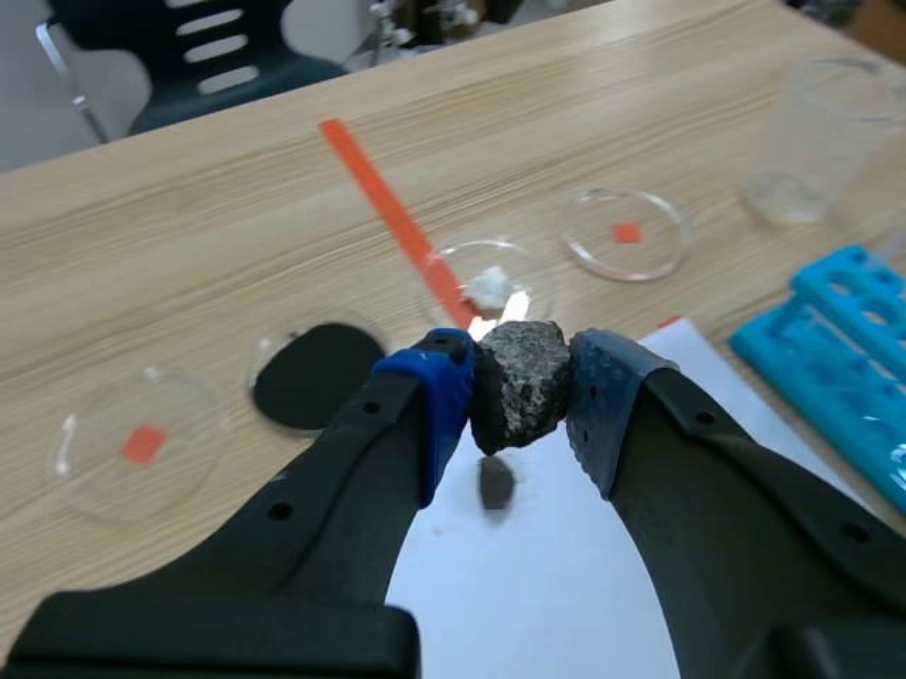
**Question:** Edge to edge, how wide is the mineral? Use a full sentence.
**Answer:** A grasp on the mineral requires a jaw opening of about 2.4 cm.

**Question:** What's nearer the camera in this picture, the mineral or the small dark rock? Use a full sentence.
**Answer:** Between the mineral and the small dark rock, the one closer to the camera is the mineral.

